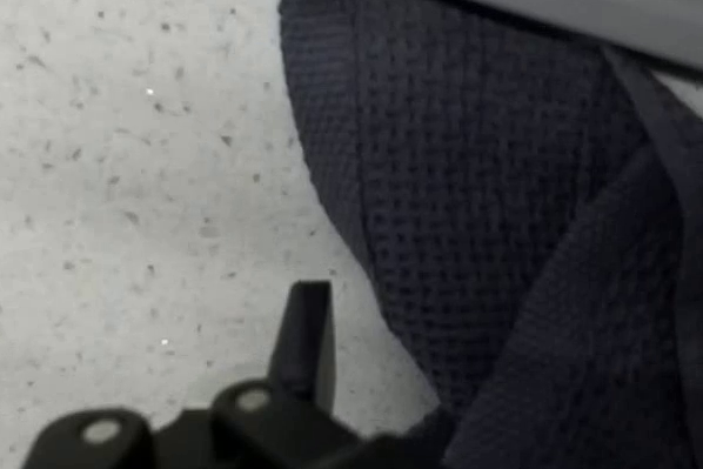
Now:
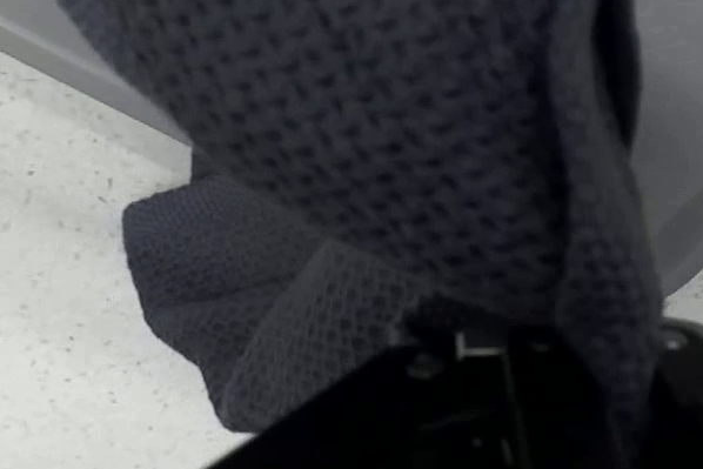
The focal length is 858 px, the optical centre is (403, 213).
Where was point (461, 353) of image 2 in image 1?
moved
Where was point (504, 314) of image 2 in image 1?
moved
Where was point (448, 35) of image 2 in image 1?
moved
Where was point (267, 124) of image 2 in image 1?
moved
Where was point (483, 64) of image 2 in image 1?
moved
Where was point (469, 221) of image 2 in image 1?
moved
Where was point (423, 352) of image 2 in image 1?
moved
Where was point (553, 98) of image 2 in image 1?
moved
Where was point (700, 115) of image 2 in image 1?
out of view
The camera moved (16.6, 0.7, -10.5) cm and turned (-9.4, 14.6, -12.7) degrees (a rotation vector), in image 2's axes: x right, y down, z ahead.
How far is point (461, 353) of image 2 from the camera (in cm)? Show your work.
In image 1: it moved, so can't triangulate
Depth by eye ≈ 12.6 cm
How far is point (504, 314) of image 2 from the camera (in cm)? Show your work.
In image 1: it moved, so can't triangulate
Depth by eye ≈ 13.6 cm
